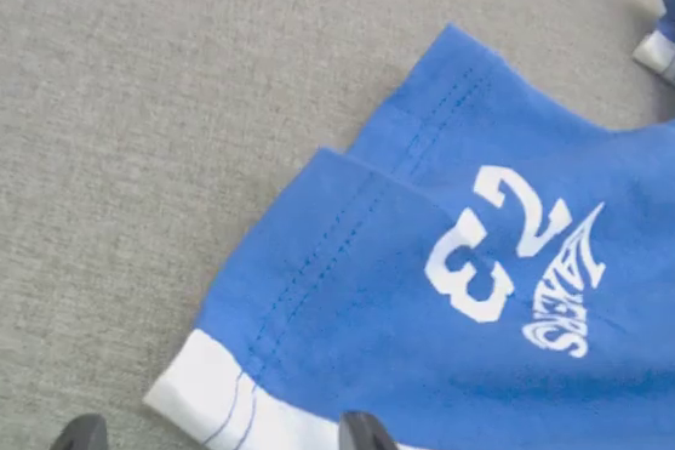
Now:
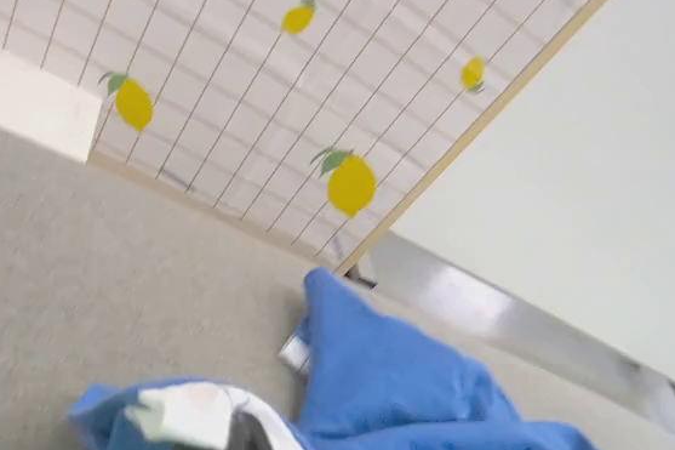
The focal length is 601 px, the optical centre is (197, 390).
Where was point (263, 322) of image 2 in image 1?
[610, 33]
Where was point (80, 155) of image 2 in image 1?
out of view
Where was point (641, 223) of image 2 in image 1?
out of view
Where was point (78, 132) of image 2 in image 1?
out of view
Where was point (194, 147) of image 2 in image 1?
out of view
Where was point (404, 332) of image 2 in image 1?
out of view
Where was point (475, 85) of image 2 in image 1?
out of view
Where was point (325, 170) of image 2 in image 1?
out of view
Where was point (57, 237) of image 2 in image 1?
out of view
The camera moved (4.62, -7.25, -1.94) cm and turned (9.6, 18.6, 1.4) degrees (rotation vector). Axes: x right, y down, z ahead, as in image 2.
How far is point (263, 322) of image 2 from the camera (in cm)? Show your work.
Match in image 1: (610, 33)
Lens distortion: too large to triangulate
Depth by eye ≈ 34.1 cm
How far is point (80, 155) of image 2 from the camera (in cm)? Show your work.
Match in image 1: out of view, so can't triangulate
Depth by eye ≈ 71.1 cm
